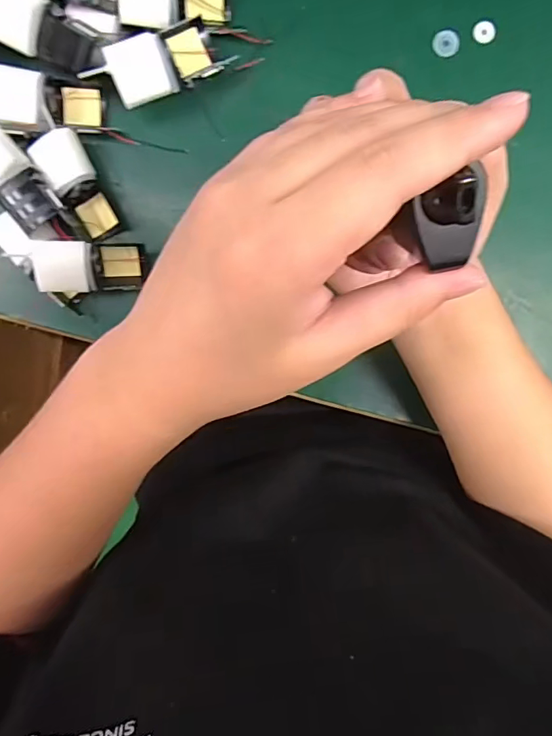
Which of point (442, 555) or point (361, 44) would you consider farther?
point (361, 44)

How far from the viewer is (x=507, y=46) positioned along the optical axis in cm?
35.5

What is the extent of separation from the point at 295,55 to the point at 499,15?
151 millimetres

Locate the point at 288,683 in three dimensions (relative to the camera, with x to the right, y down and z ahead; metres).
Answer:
(0.006, 0.137, 0.214)

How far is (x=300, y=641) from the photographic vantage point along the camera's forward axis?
234mm

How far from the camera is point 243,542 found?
295 mm

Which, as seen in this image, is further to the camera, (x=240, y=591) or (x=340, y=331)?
(x=240, y=591)

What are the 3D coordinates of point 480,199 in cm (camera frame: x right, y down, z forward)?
(6.6, -5.5, 15.7)

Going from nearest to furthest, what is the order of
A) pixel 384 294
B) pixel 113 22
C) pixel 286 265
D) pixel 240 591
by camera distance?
1. pixel 286 265
2. pixel 384 294
3. pixel 240 591
4. pixel 113 22

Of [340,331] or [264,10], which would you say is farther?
[264,10]

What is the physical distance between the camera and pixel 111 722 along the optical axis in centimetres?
19.9

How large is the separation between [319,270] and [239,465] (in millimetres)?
241

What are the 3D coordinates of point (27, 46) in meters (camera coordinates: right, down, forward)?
(-0.168, -0.218, 0.337)

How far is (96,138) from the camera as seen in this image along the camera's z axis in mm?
361

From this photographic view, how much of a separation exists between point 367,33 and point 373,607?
38.2cm

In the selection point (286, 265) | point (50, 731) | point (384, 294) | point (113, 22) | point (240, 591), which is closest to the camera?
point (286, 265)

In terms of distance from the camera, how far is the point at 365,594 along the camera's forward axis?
0.26 m

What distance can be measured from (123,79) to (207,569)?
0.31m

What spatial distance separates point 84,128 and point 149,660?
0.34 meters

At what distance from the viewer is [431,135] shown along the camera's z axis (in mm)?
134

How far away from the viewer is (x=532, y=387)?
30.0 cm

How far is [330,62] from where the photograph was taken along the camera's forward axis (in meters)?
0.36

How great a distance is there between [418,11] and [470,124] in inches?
11.58
